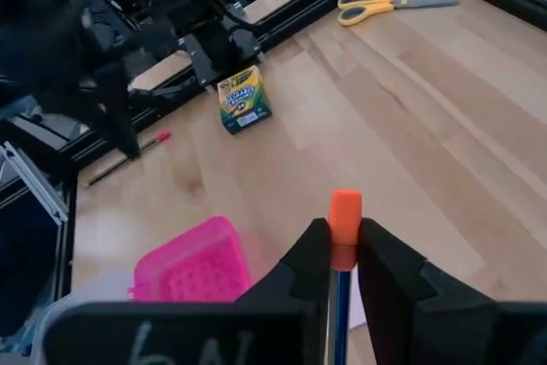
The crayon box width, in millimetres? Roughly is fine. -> 76
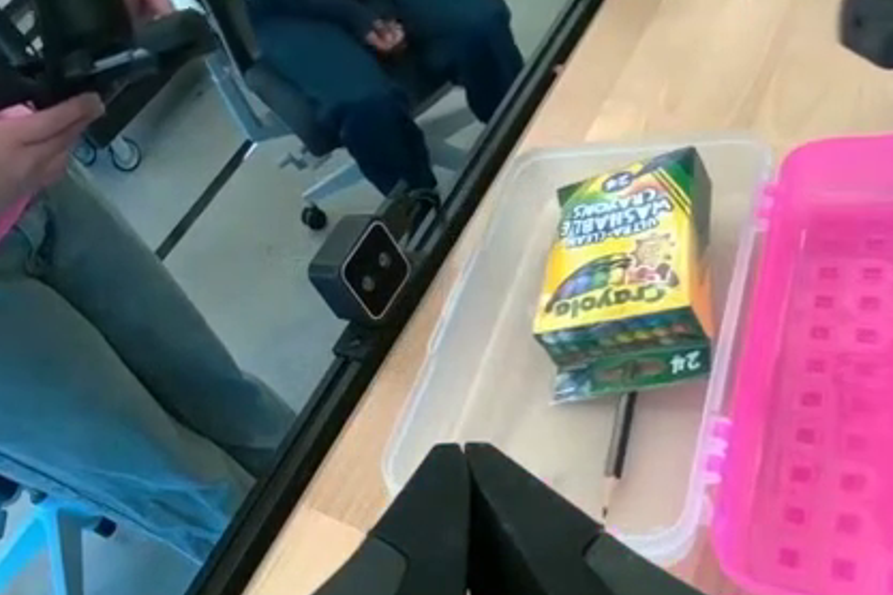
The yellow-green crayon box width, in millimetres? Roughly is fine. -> 70
